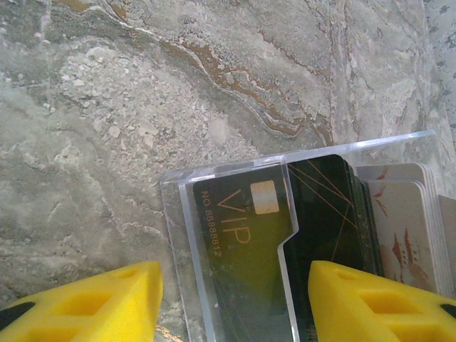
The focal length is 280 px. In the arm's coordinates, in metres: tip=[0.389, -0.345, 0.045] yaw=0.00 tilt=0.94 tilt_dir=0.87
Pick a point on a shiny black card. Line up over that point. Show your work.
Shiny black card: pixel (235, 256)
Spot straight below the gripper: (227, 275)
Offset right in the picture ≈ 0.002 m
Offset up in the picture ≈ 0.006 m
Picture right, in the arm's axes = (cos(yaw), sin(yaw)) = (cos(0.00), sin(0.00)) = (1.000, 0.000)
Picture up, in the arm's axes = (-sin(yaw), cos(yaw)) = (0.000, 1.000)
Move = offset right × picture right + offset up × picture up = 0.002 × (1.000, 0.000) + 0.006 × (0.000, 1.000) = (0.002, 0.006) m
Goal = tip + move = (0.389, -0.345) + (0.002, 0.006) = (0.391, -0.339) m
Length of the move = √(0.002² + 0.006²) = 0.006 m
Lined up to begin with (within 0.02 m)? 0.006 < 0.02, so yes
